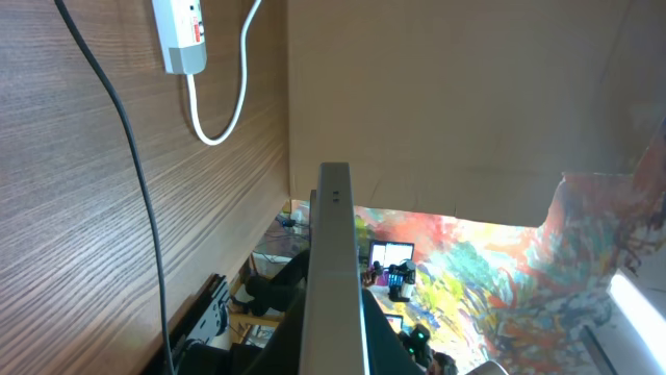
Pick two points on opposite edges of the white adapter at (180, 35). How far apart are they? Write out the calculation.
Physical span ≈ 5.1 cm
Endpoints: (159, 38), (203, 33)
Span in the image = √((203 − 159)² + (38 − 33)²) = 44 px
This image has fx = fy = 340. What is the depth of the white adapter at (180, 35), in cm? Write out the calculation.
Depth = focal length × physical span / span in the image = 340 × 5.1 / 44 = 39.4 cm
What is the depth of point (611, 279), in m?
2.421
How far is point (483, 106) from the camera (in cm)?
72.3
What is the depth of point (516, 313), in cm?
276.7
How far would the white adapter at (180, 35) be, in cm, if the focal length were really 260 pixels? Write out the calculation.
Depth = focal length × physical span / span in the image = 260 × 5.1 / 44 = 30.1 cm
